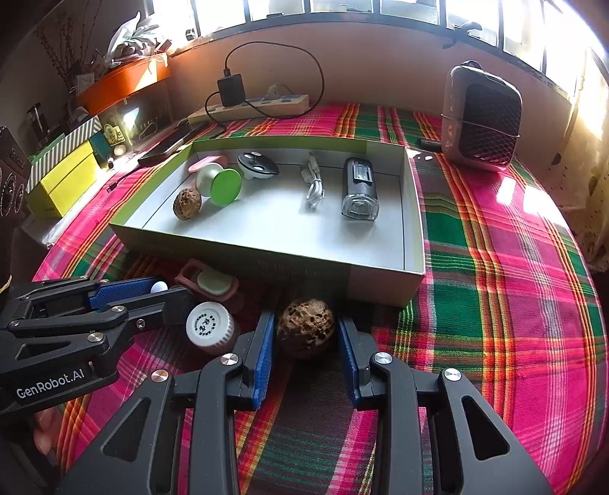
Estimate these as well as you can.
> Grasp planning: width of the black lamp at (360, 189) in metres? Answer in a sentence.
The width of the black lamp at (360, 189) is 0.025 m.
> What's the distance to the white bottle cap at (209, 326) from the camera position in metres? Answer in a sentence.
In camera coordinates, the white bottle cap at (209, 326) has a depth of 0.112 m.
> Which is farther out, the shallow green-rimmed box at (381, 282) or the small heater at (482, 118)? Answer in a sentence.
When the shallow green-rimmed box at (381, 282) and the small heater at (482, 118) are compared by camera distance, the farther is the small heater.
